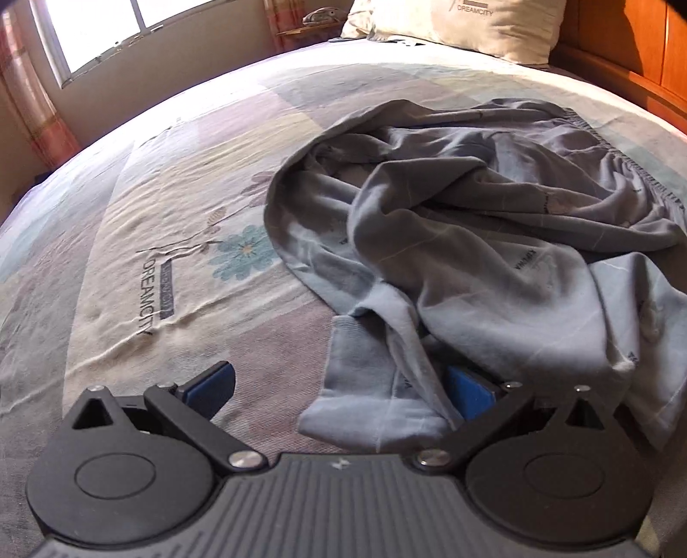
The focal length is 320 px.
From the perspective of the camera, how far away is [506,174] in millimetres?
237

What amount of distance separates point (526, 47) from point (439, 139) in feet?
1.972

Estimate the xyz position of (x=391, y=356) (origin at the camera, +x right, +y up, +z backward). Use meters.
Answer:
(0.024, -0.039, -0.157)

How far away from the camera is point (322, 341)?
19.3 centimetres

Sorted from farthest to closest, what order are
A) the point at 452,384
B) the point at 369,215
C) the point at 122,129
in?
the point at 122,129 → the point at 369,215 → the point at 452,384

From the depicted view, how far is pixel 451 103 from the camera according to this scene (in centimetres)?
40.5

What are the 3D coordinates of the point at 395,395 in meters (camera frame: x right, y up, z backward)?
(0.024, -0.054, -0.141)

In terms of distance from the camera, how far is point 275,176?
27.5cm

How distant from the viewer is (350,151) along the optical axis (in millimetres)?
307

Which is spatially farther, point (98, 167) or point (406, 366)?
point (98, 167)

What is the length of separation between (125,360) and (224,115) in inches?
20.70

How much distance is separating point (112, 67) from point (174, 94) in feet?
1.854

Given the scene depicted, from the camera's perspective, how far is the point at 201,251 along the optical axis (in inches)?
10.87

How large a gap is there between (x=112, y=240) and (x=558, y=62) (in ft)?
3.411

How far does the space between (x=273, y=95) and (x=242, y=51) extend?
5.944 feet

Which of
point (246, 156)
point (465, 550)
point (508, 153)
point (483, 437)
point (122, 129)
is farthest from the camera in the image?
point (122, 129)

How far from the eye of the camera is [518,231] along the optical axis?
206mm

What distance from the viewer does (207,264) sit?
263 millimetres

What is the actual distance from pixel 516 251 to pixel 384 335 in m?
0.100

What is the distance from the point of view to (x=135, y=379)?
7.55 inches

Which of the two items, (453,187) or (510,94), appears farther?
(510,94)

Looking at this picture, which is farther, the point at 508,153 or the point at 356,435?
the point at 508,153

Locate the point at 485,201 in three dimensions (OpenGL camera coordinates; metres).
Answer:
(0.098, 0.054, -0.202)
